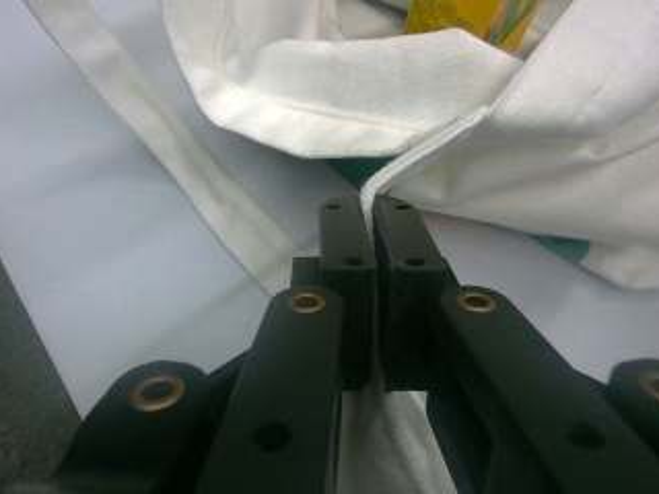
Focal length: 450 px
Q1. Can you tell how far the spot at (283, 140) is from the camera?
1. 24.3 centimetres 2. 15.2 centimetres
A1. 2.

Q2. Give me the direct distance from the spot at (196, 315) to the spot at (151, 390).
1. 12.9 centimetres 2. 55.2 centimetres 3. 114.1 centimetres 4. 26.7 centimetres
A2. 1.

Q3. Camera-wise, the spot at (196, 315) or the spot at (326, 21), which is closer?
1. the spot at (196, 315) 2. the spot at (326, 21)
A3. 1.

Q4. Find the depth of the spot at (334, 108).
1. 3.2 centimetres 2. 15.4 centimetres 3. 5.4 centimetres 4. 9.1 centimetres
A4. 2.

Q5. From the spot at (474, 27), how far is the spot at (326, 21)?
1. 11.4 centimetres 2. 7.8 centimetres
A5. 2.

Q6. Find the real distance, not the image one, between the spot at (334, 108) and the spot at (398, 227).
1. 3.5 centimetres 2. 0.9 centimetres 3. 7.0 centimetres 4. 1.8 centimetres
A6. 3.

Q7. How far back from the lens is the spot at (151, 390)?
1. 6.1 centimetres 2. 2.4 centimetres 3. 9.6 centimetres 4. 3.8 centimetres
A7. 1.

